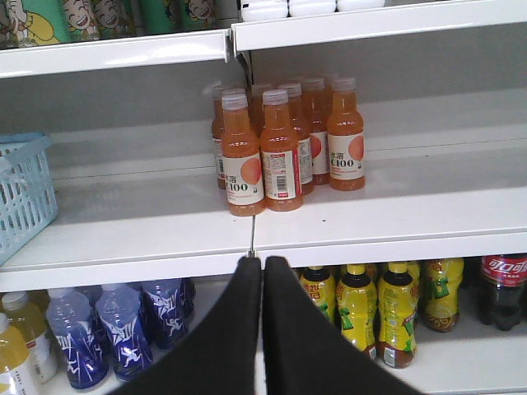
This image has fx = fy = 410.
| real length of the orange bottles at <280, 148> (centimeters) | 20.0 |
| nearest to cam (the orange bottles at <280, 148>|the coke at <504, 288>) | orange bottles |
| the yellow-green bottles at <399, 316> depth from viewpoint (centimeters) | 68.5 |
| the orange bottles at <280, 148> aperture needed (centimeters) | 5.8 |
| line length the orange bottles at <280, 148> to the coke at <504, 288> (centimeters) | 49.3 |
